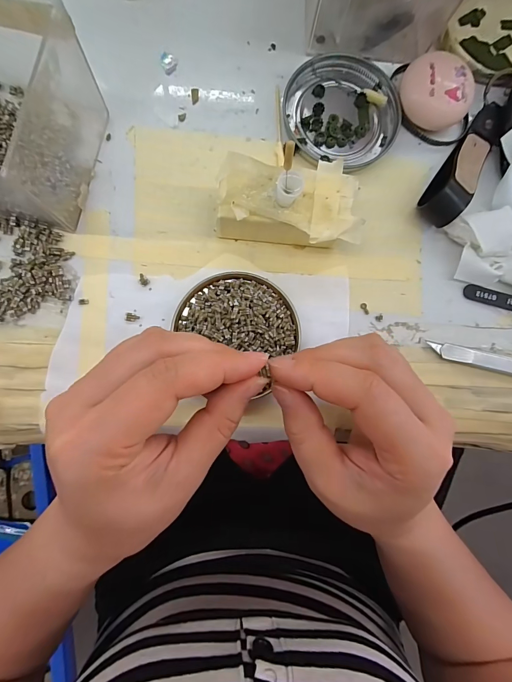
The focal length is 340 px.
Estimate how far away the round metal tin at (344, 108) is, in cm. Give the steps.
Endpoints: (281, 113), (402, 113)
Actual span ~ 8.3 cm
Span in the image = 402 - 281 = 121 px
Distance from the camera = focal length * actual span / span in the image = 340 * 8.3 / 121 = 23.3 cm
